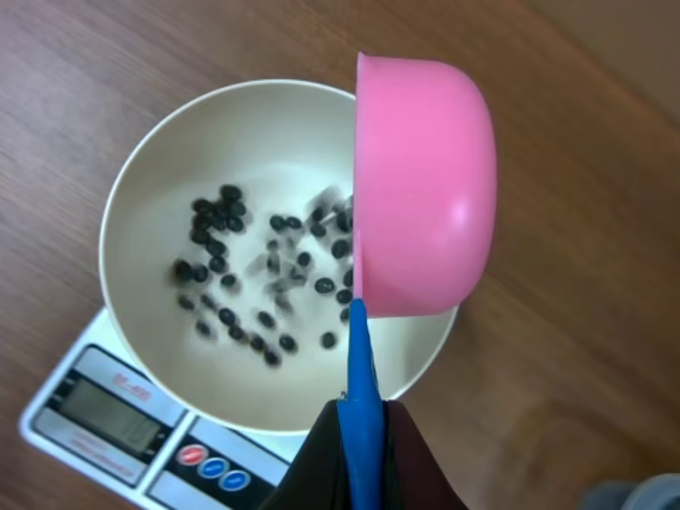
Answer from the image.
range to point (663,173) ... 15 inches
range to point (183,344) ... 9 inches
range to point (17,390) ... 11 inches
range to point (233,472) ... 11 inches
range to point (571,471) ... 13 inches
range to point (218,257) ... 11 inches
